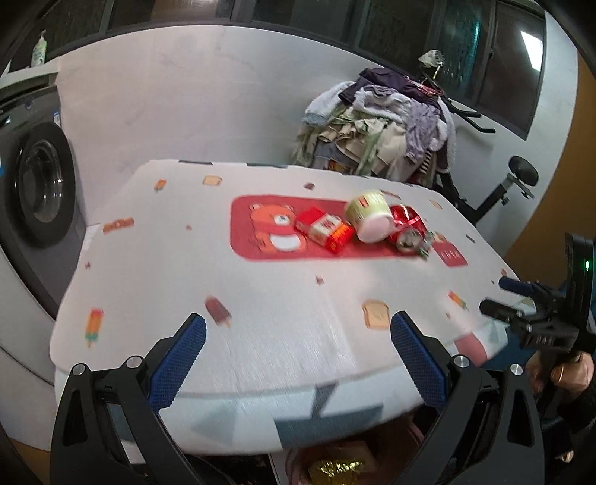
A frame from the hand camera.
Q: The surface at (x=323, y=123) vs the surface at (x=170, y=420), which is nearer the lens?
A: The surface at (x=170, y=420).
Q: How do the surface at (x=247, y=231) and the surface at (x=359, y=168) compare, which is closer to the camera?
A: The surface at (x=247, y=231).
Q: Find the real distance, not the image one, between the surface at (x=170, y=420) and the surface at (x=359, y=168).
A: About 953 millimetres.
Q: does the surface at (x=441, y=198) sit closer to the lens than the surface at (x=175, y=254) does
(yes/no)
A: No.
